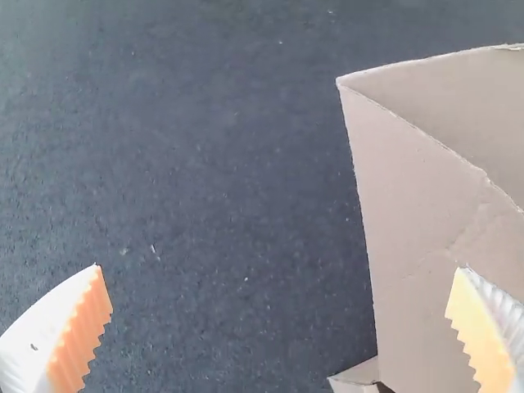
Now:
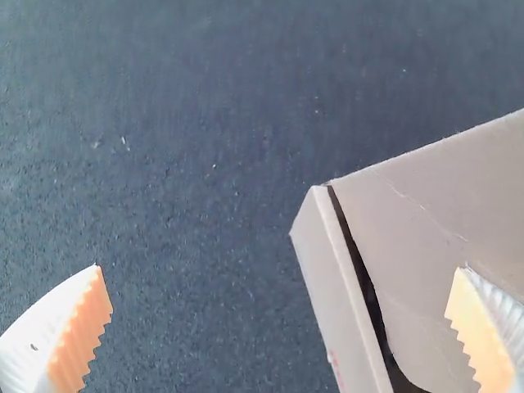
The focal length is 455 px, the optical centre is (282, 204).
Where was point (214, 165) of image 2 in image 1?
[246, 279]
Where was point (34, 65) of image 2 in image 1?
[52, 154]
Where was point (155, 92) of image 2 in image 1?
[182, 198]
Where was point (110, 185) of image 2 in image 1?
[142, 295]
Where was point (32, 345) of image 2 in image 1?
on the gripper
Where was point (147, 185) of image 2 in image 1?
[180, 297]
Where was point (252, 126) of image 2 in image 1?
[283, 237]
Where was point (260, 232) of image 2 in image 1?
[292, 345]
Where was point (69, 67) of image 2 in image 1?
[89, 161]
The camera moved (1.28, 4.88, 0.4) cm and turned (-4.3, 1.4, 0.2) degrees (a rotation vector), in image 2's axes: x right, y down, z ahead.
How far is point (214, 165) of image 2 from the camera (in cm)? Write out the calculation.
Match in image 1: (246, 279)
Lens distortion: small
Without the rotation = (246, 279) rotated by (4.3, -1.4, -0.2) degrees = (235, 245)
Shift in y = 245 − 165 = 80 px
Pixels from centre = 245 − 204 = 41 px
Depth = (focal length × move down − pixels from centre × move ahead) / shift = (455 × 4.88 − 41 × 0.4) / 80 = (2220.4 − 16.4) / 80 = 2204 / 80 = 27.6 cm
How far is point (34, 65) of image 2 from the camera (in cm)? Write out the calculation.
Match in image 1: (52, 154)
Lens distortion: too large to triangulate
Depth by eye ≈ 27.9 cm
